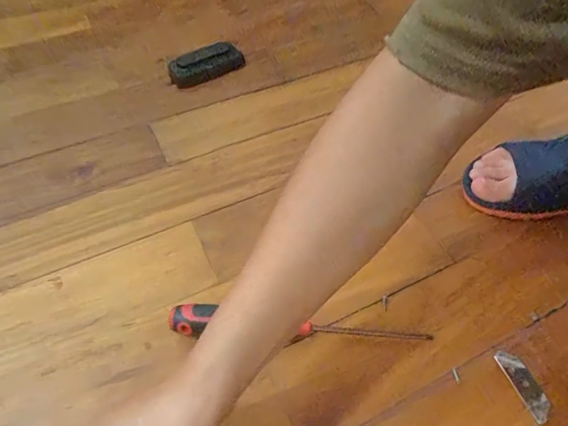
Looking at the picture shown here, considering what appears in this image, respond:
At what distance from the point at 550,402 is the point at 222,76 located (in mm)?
568

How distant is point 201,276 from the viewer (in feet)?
1.39

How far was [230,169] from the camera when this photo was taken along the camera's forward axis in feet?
1.69

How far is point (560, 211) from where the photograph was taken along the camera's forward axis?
44.7cm

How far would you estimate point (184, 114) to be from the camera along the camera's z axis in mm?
574

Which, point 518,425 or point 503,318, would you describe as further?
point 503,318

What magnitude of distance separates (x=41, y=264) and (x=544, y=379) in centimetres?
50.1

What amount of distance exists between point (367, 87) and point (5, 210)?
0.45 metres

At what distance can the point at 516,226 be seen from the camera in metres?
0.44

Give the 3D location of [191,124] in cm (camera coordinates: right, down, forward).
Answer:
(-12.0, -11.6, 56.2)

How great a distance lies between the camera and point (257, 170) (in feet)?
1.69

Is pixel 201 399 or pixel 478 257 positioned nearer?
pixel 201 399

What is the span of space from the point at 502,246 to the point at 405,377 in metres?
0.19

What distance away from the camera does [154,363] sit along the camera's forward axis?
0.37 m

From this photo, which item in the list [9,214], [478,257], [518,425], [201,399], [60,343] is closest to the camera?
[201,399]

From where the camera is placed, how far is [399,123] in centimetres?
23.0

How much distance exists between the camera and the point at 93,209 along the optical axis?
0.48 metres

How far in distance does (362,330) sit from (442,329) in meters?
0.08

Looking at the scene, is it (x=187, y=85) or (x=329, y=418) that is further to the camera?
(x=187, y=85)

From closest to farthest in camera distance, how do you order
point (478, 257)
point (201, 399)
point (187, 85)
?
point (201, 399)
point (478, 257)
point (187, 85)

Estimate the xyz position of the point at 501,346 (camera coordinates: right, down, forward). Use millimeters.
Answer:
(205, 125, 366)

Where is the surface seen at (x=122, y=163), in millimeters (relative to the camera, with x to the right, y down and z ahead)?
(-199, -60, 527)

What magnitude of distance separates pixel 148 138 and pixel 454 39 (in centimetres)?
42.1
